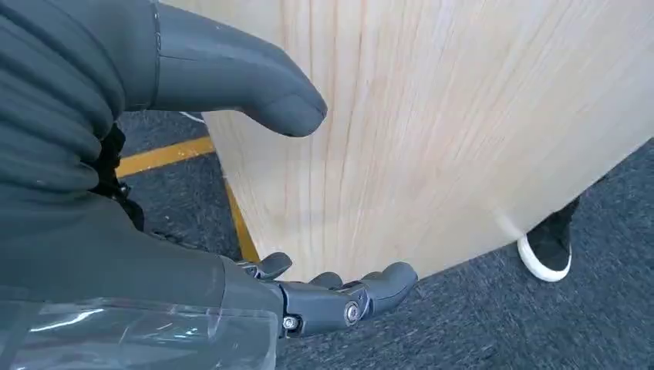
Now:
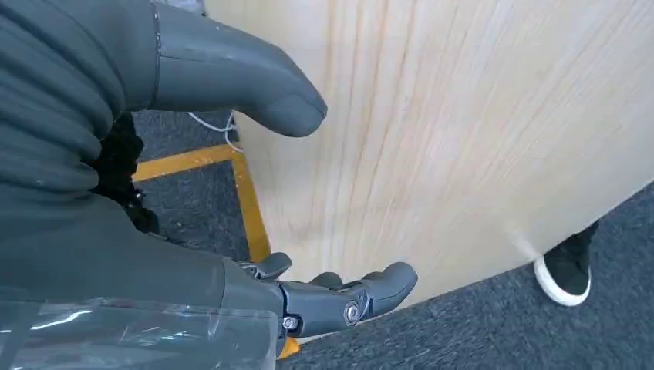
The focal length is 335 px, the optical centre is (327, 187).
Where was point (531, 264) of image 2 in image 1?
[515, 242]
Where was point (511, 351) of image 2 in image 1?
[496, 327]
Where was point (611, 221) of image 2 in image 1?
[591, 199]
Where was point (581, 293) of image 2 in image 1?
[563, 269]
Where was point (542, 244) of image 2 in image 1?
[525, 223]
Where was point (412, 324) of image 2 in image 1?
[401, 306]
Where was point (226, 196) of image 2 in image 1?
[213, 188]
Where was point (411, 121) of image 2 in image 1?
[375, 102]
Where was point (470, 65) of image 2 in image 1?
[428, 45]
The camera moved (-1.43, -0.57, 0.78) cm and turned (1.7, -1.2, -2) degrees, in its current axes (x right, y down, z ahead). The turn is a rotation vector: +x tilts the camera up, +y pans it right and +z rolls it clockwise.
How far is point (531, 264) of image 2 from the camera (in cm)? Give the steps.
Same point in image 1: (515, 242)
Lens distortion: small
Corrected for the turn = (515, 242) rotated by (-1.7, 1.2, 2) degrees = (523, 260)
Shift in x = 523 − 531 = -8 px, too small to triangulate
Depth by eye ≈ 77.1 cm
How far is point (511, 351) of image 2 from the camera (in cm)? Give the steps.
Same point in image 1: (496, 327)
Lens distortion: small
Corrected for the turn = (496, 327) rotated by (-1.7, 1.2, 2) degrees = (502, 347)
Shift in x = 502 − 511 = -9 px, too small to triangulate
Depth by eye ≈ 66.5 cm
